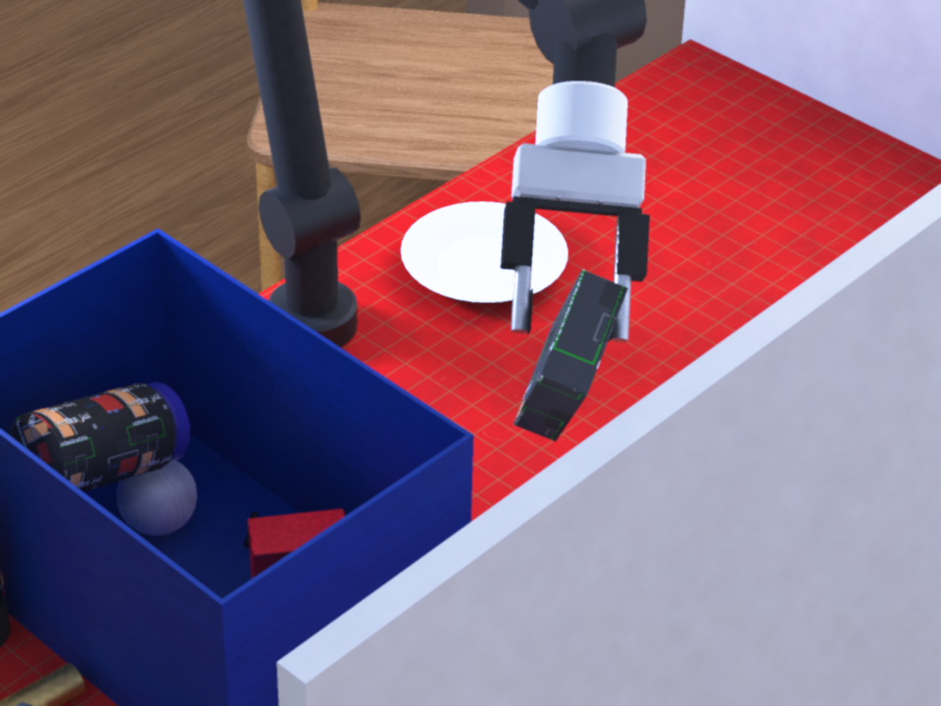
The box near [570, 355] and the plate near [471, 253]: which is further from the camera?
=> the plate
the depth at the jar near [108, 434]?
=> about 1.86 meters
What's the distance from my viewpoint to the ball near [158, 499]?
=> about 1.94 meters
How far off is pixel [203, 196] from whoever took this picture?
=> about 3.90 meters
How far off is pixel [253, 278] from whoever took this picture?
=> about 3.72 meters
